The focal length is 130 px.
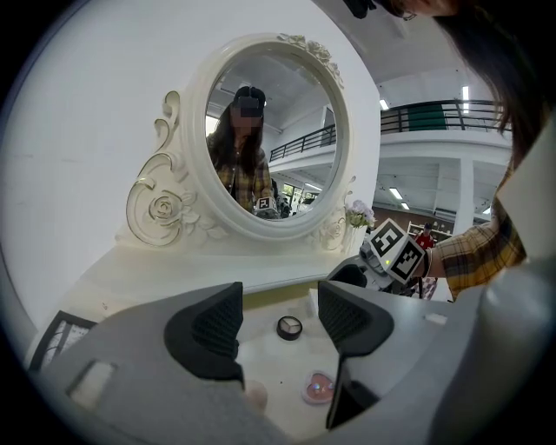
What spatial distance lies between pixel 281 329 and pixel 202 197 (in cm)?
29.5

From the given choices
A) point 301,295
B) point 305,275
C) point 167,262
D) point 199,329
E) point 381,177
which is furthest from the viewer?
point 381,177

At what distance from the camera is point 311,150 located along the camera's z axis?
12.011 ft

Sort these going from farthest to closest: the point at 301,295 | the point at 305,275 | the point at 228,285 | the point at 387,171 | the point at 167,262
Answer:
the point at 387,171 → the point at 301,295 → the point at 305,275 → the point at 167,262 → the point at 228,285

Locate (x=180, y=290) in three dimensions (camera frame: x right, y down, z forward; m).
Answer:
(-0.141, 0.102, 0.147)

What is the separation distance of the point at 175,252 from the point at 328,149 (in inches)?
154.29

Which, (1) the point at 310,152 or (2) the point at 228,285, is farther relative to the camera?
(1) the point at 310,152

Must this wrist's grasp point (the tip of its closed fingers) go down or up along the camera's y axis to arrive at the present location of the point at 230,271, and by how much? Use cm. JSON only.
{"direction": "down", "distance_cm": 4.8}

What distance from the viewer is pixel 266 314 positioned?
0.25 metres

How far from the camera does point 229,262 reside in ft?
0.90

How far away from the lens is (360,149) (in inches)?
19.36

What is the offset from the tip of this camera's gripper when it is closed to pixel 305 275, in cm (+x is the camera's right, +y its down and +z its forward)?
(5.3, 7.7, 18.0)

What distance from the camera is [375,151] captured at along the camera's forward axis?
0.64m

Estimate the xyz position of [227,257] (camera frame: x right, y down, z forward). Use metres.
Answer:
(-0.123, 0.090, 0.289)

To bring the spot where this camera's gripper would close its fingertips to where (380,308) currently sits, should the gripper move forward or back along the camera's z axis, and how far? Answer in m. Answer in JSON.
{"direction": "back", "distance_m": 0.069}

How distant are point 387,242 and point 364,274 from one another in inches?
2.91

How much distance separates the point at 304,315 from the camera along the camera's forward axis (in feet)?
0.88

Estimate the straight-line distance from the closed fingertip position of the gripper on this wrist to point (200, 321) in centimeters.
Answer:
7.8

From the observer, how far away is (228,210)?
0.26 m

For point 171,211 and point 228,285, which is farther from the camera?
point 171,211

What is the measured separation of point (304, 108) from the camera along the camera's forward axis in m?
3.39

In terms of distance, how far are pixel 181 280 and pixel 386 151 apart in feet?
10.38

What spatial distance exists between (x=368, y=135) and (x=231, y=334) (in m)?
0.87

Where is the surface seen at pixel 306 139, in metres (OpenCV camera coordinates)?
(0.888, -2.655, 3.911)

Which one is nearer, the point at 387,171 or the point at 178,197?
the point at 178,197

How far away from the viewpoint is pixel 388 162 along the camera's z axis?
2.13 metres

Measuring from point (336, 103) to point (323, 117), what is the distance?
412.8cm
